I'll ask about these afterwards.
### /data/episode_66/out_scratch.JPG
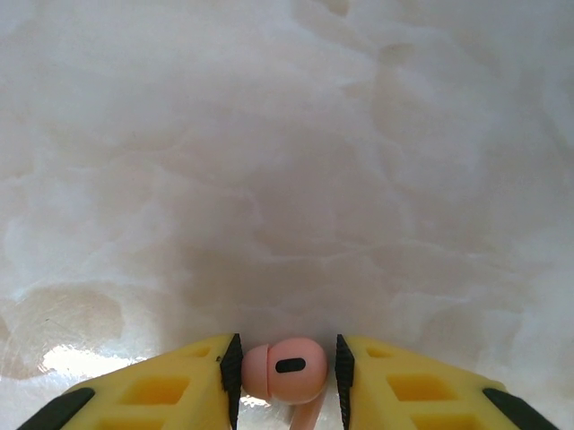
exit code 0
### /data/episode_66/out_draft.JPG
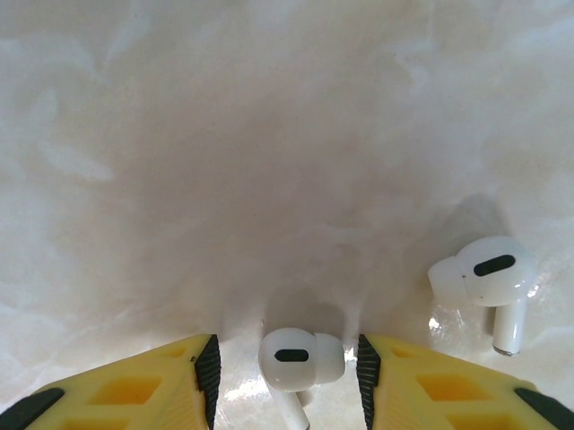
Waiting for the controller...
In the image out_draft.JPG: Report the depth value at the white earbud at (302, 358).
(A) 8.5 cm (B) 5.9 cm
A
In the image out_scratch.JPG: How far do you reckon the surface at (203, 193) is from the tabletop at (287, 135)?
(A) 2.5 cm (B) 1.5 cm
A
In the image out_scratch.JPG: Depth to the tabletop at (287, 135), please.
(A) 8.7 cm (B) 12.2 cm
A
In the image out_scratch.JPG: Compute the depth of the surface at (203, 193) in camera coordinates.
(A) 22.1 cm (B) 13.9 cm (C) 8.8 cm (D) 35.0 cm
C
